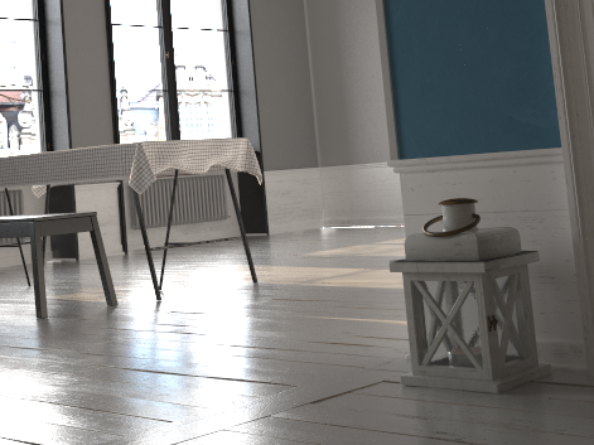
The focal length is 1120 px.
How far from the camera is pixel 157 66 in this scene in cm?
5168

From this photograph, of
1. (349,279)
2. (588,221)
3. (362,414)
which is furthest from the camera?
(349,279)

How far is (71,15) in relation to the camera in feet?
29.4

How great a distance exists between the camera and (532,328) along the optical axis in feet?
10.3

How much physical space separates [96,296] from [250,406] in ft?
10.4

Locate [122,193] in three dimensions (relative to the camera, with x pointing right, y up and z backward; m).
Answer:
(-1.45, 0.23, -9.32)

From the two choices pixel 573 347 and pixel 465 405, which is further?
pixel 573 347

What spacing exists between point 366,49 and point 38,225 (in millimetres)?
6214

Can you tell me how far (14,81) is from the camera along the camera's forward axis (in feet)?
149

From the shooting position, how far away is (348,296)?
5223 mm

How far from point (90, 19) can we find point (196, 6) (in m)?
45.6

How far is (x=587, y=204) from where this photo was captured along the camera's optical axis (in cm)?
307

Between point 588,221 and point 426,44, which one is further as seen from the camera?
point 426,44

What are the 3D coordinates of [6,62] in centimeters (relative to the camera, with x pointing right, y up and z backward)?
(-1201, 653, -4513)

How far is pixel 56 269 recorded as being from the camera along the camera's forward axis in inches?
320

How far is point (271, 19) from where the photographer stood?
10.9 metres

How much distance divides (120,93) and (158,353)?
1851 inches

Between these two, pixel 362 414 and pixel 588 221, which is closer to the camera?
pixel 362 414

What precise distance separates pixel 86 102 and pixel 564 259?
6485 millimetres

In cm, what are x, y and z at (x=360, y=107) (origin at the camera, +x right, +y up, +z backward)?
(62, 112, -1099)

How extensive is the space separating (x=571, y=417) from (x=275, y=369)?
1056 mm

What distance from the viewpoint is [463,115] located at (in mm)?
3323

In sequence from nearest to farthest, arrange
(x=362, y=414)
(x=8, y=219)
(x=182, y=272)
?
(x=362, y=414) < (x=8, y=219) < (x=182, y=272)
